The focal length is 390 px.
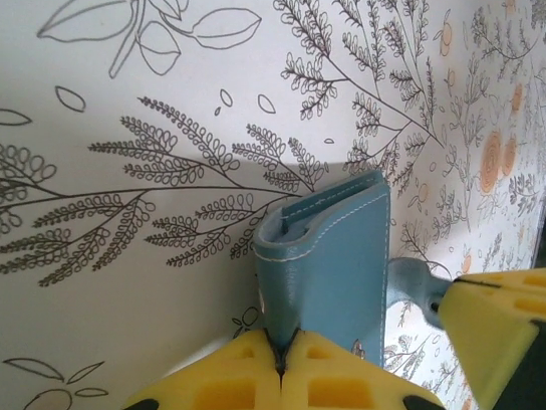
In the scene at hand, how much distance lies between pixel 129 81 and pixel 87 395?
64 mm

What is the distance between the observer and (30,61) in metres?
0.06

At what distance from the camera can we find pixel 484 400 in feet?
0.40

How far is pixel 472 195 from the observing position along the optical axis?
230mm

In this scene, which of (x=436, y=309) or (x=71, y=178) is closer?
(x=71, y=178)

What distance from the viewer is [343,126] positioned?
0.13 m

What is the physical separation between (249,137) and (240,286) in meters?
0.04

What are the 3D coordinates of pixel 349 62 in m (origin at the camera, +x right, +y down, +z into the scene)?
(0.024, -0.045, 0.124)

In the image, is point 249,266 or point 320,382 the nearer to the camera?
point 320,382

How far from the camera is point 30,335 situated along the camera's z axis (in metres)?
0.07

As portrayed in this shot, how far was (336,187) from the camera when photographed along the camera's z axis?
4.79 inches

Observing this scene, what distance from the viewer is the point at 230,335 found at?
10.5cm

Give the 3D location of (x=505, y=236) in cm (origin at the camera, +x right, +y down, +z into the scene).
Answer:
(18.2, 2.5, 30.4)

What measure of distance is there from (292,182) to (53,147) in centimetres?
6.4

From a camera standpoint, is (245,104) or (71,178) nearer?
(71,178)

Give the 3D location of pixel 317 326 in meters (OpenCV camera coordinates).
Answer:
(0.012, 0.032, 0.102)

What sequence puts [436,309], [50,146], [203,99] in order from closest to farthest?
[50,146] → [203,99] → [436,309]

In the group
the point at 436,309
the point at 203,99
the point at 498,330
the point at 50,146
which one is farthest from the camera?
the point at 436,309

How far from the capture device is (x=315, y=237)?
9.2cm

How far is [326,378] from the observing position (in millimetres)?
69

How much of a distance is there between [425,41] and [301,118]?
0.266ft

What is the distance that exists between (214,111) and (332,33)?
0.05 meters
